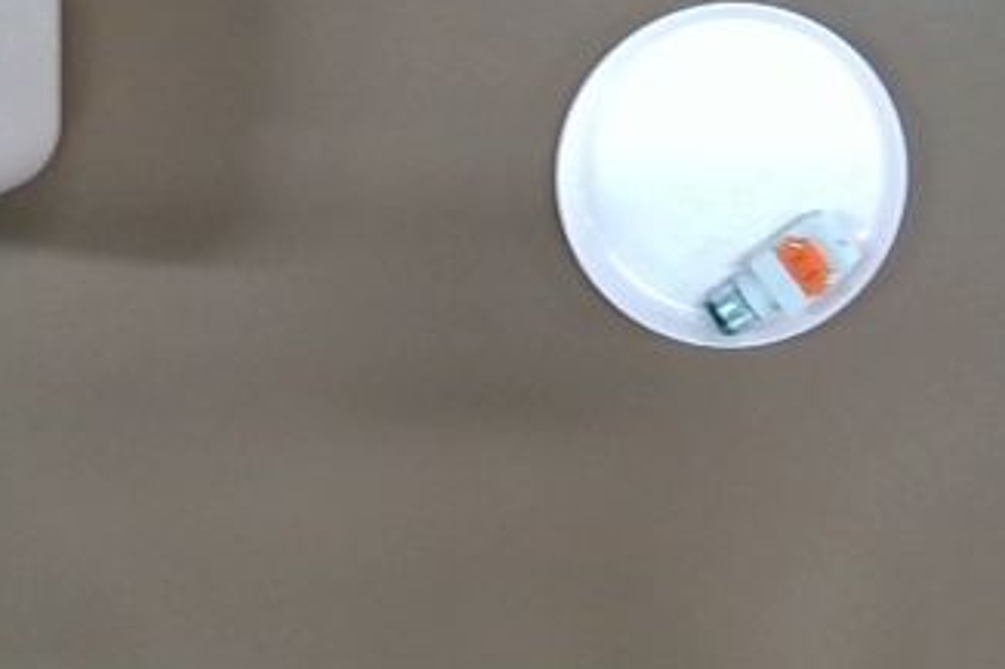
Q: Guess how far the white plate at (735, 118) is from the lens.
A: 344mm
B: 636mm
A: B
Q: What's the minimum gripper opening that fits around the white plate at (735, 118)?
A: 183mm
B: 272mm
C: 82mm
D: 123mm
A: A
